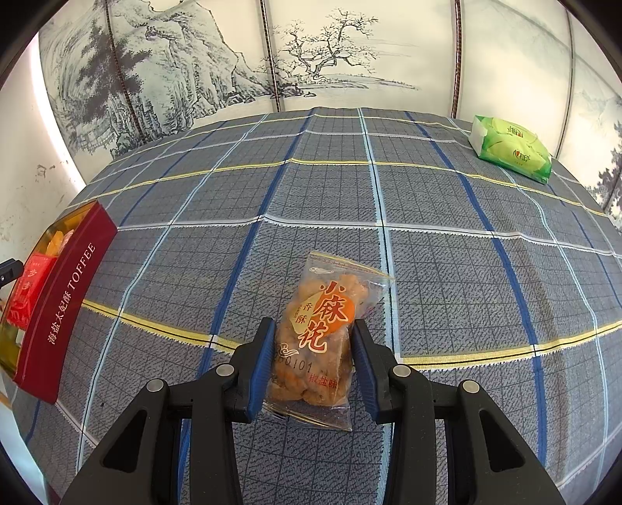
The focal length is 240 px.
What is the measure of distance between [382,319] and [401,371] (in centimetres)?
6.1

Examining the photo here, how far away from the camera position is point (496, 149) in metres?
0.236

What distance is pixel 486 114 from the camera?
1.457 ft

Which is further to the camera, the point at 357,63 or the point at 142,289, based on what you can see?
the point at 357,63

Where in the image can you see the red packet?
(29, 288)

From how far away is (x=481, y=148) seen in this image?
0.252 m

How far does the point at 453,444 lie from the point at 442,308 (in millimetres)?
95

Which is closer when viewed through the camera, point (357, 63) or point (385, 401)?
point (385, 401)

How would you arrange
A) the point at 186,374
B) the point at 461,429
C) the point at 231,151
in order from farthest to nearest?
the point at 231,151
the point at 186,374
the point at 461,429

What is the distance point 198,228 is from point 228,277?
7.6 centimetres

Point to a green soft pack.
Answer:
(511,150)

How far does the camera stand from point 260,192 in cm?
23.1

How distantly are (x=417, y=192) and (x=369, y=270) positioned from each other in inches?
4.79

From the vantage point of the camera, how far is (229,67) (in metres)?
0.465

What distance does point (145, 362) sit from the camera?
0.400ft

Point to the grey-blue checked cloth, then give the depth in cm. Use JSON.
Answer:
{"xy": [428, 233], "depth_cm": 17.4}

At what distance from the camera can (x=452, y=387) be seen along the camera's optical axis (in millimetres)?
67

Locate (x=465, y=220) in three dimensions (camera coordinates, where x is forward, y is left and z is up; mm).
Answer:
(180, -137, 38)

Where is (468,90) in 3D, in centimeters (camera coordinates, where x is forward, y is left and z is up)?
(41.2, -42.4, 46.9)

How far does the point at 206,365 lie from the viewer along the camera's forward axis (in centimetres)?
12.1

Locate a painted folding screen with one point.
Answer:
[194,58]
